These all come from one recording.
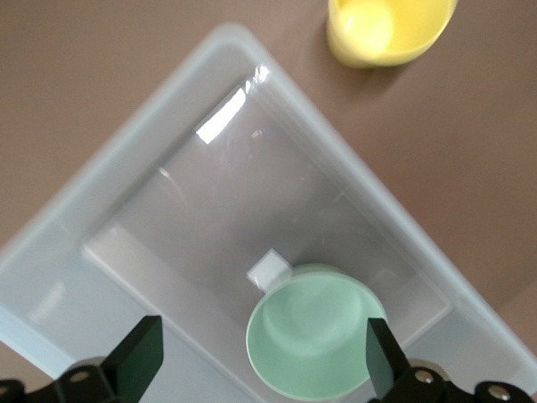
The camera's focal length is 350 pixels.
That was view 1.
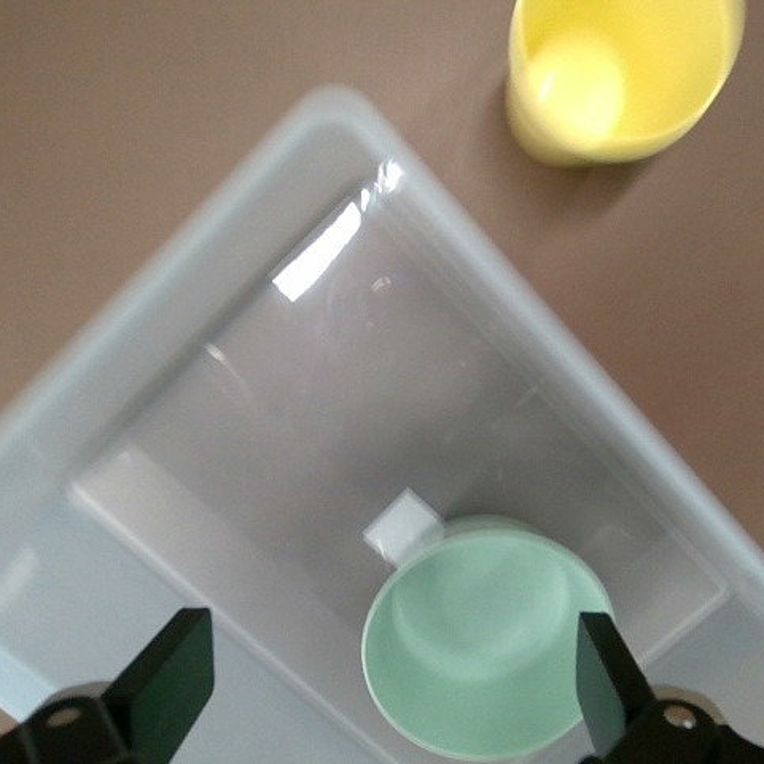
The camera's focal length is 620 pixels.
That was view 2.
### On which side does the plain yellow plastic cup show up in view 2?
right

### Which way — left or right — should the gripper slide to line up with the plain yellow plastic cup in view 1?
right

